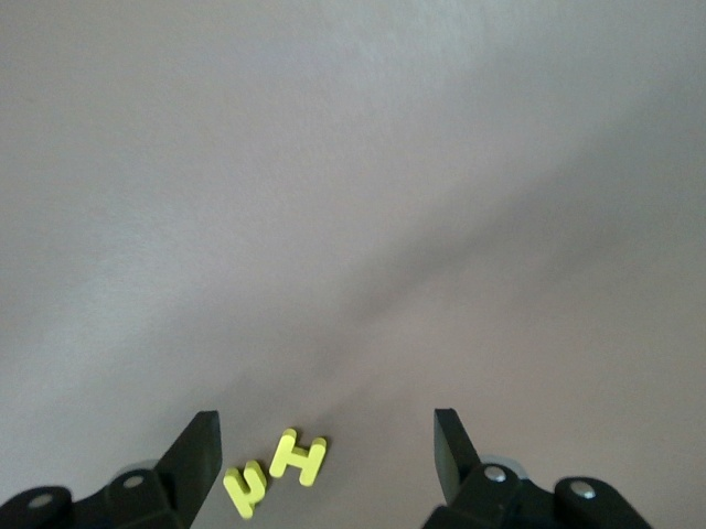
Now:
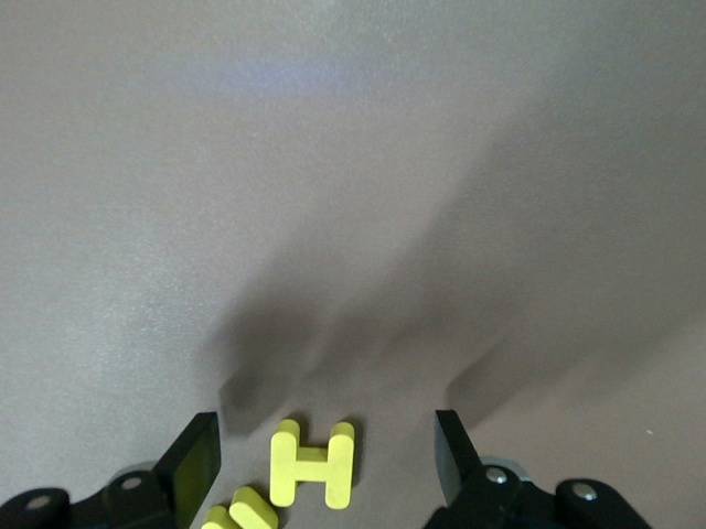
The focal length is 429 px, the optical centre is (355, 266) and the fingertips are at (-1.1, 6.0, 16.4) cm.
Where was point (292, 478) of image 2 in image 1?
[285, 462]
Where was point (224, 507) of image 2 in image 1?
[238, 470]
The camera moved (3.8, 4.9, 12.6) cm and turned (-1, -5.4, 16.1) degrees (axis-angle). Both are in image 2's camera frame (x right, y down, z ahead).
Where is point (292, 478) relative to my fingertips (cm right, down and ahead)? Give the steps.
Same point in image 1: (285, 462)
Lens distortion: small
Corrected for the turn = (285, 462) rotated by (1, 5.4, -16.1) degrees = (381, 458)
Shift in x = 381 − 292 = 89 px
Pixels from centre = 381 − 355 = 26 px
Depth = (focal length × move right − pixels from centre × move ahead) ÷ shift = (429 × 3.8 − 26 × 12.6) ÷ 89 = (1630.2 − 327.6) ÷ 89 = 1302.6 ÷ 89 = 14.6 cm
Right of the camera = (x − centre x) × depth ÷ focal length = (292 − 355) × 14.6 ÷ 429 = -2.1 cm
Down from the camera = (y − centre y) × depth ÷ focal length = (478 − 266) × 14.6 ÷ 429 = 7.2 cm
Offset = (right, down, depth) − fingertips = (-2.1, 7.2, 14.6) − (-1.1, 6.0, 16.4) = (-1.0, 1.2, -1.8) cm
Between the fingers? maybe
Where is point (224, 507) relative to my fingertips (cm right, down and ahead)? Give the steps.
Same point in image 1: (238, 470)
Lens distortion: small
Corrected for the turn = (238, 470) rotated by (1, 5.4, -16.1) degrees = (339, 476)
Shift in x = 339 − 224 = 115 px
Pixels from centre = 339 − 355 = -16 px
Depth = (focal length × move right − pixels from centre × move ahead) ÷ shift = (429 × 3.8 − (-16) × 12.6) ÷ 115 = (1630.2 − (-201.6)) ÷ 115 = 1831.8 ÷ 115 = 15.9 cm
Right of the camera ≈ -4.9 cm
Down from the camera ≈ 9.1 cm
Offset = (right, down, depth) − fingertips = (-4.9, 9.1, 15.9) − (-1.1, 6.0, 16.4) = (-3.8, 3.1, -0.5) cm
Between the fingers? no
